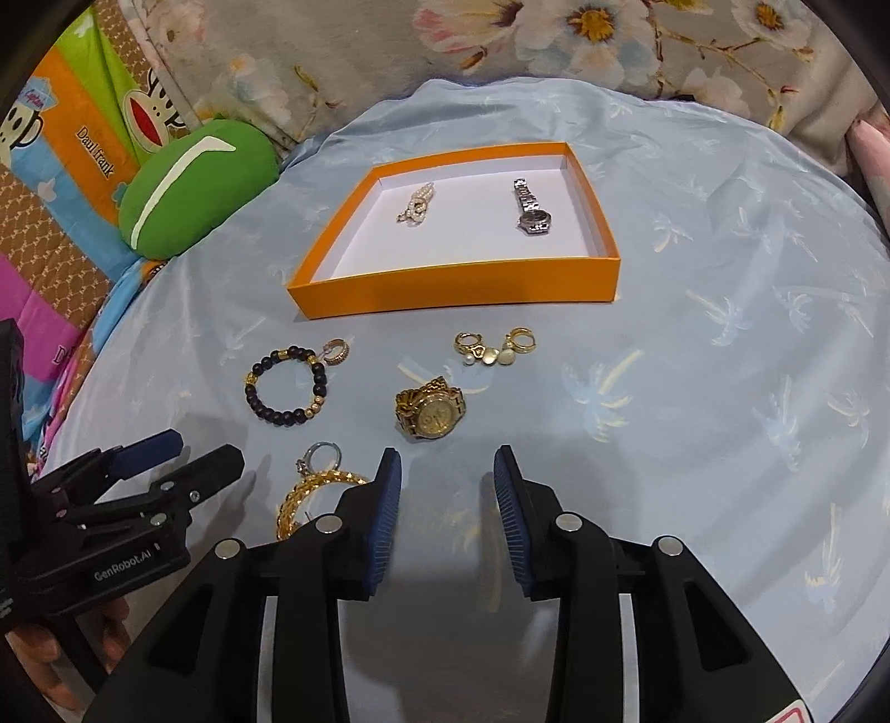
**Should the green cushion at x=199, y=179 go left or right if it is to be horizontally centred in this photo?**
right

**Suppose the fingers open to 0.06 metres. Is the gold watch at x=428, y=412 narrow enough to slip between them? (Y/N)**
Y

**If the gold watch at x=428, y=412 is the reference, is the green cushion at x=199, y=179 farther from the camera or closer?**
farther

**Tell me whether the gold watch at x=428, y=412 needs to go down or up in the image to reach the green cushion at x=199, y=179.**
up

**With respect to the green cushion at x=199, y=179, what is the relative position of the silver watch at x=535, y=219 along the camera's left/right, up/down and forward/back axes? In m, please.**
right: 0.517, down: 0.242, back: 0.200

**Relative to the orange box at x=378, y=249, how far left/right, up/down and forward/back is the gold watch at x=428, y=412, using the camera's directions? In m, please.**
right: 0.048, down: 0.119, back: 0.115

